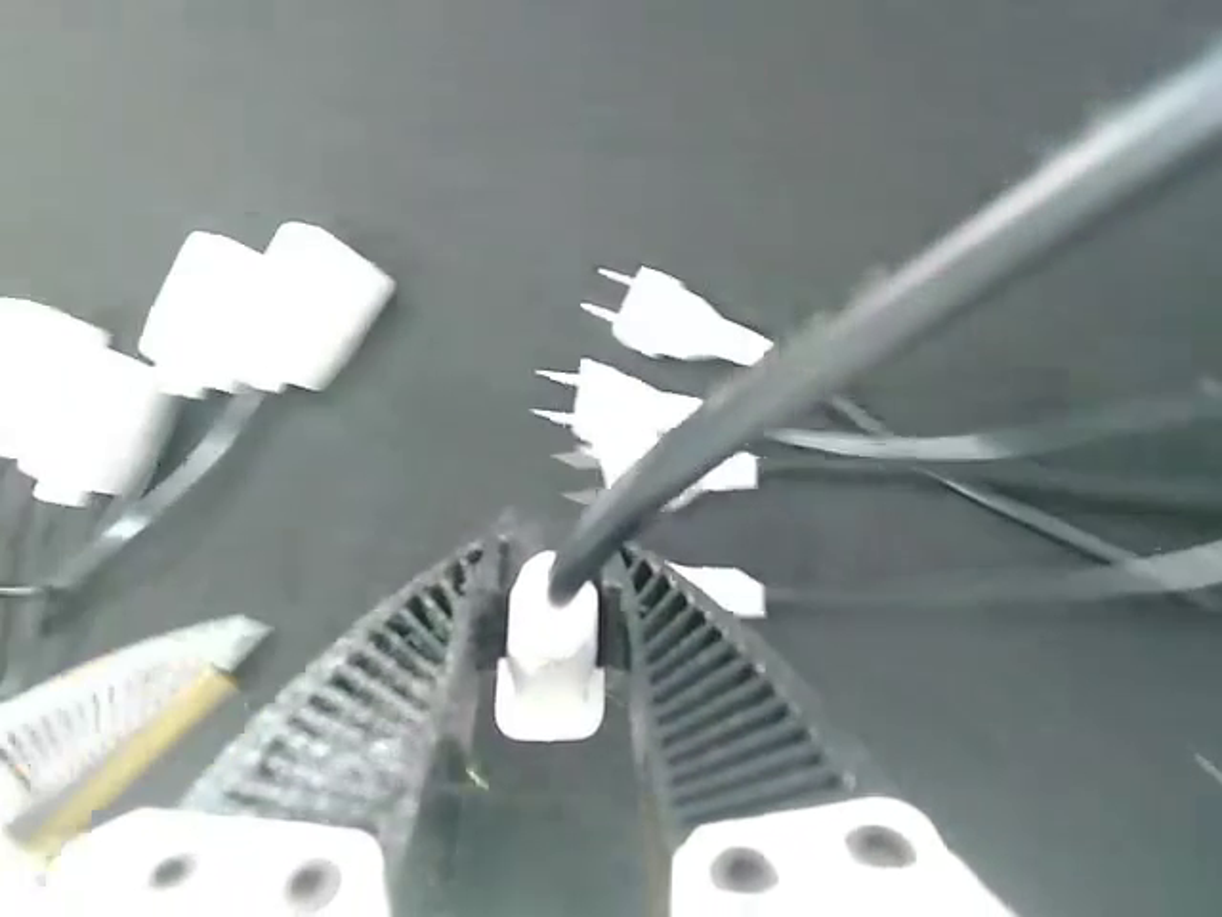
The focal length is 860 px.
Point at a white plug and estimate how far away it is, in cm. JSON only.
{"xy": [663, 319], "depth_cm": 26.2}
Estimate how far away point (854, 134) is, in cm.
25.8
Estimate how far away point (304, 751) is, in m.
0.088
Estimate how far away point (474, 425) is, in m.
0.271
